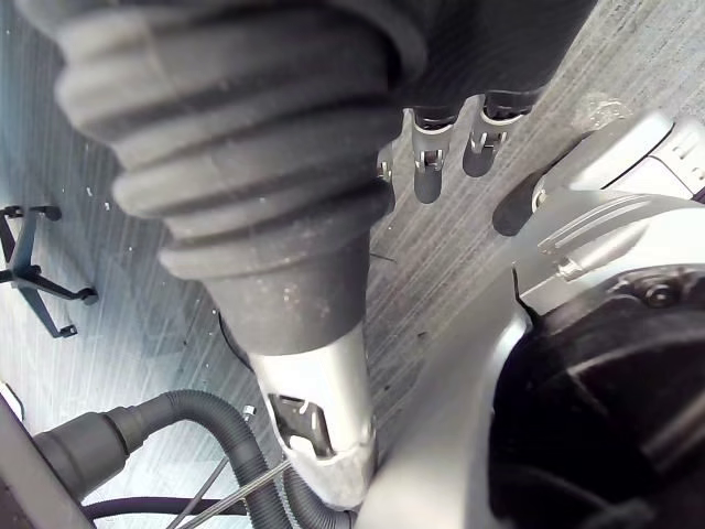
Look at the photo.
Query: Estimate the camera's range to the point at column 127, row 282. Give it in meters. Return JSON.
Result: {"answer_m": 1.16}
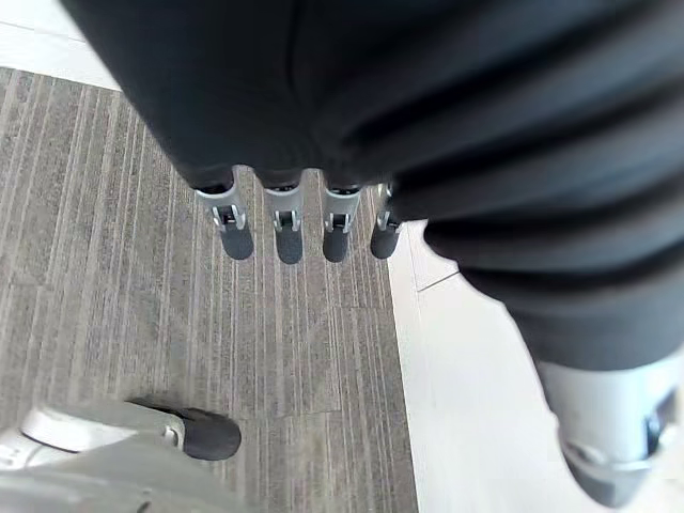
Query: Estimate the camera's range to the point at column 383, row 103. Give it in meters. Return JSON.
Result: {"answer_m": 0.05}
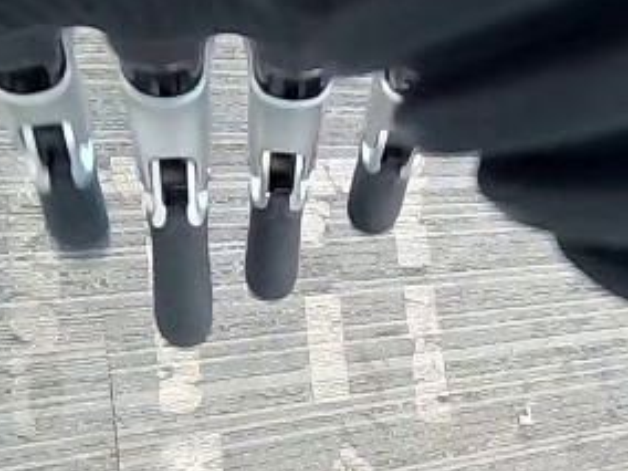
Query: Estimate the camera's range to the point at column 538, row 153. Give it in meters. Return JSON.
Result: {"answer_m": 0.07}
